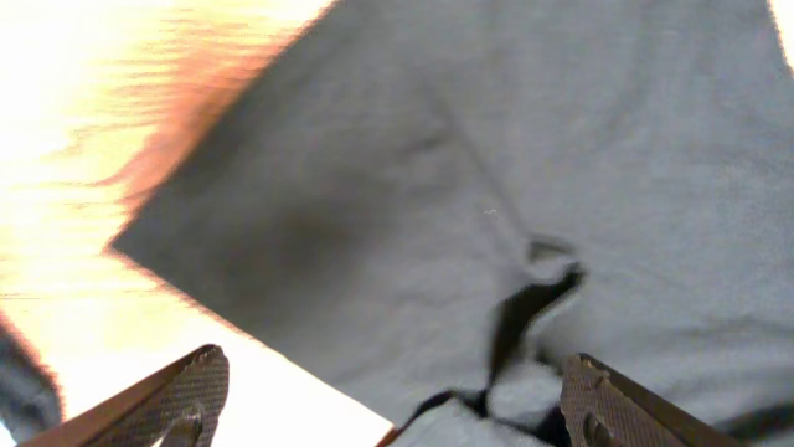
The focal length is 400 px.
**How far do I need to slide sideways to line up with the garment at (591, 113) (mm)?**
About 103mm right, I think.

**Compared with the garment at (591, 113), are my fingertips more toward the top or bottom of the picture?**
The fingertips are closer to the bottom edge than the garment at (591, 113).

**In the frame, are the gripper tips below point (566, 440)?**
No.

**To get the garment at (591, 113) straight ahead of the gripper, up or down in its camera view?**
That's a move up.

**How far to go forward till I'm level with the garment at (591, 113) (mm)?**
Approx. 148mm.

